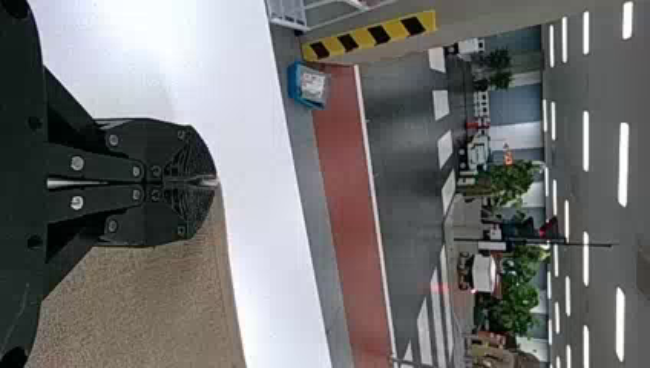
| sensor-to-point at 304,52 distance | 204 cm |
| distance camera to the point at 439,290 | 551 cm |
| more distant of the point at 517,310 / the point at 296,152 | The point at 517,310 |
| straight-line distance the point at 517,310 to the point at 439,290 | 552 cm |
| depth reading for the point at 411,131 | 453 cm |
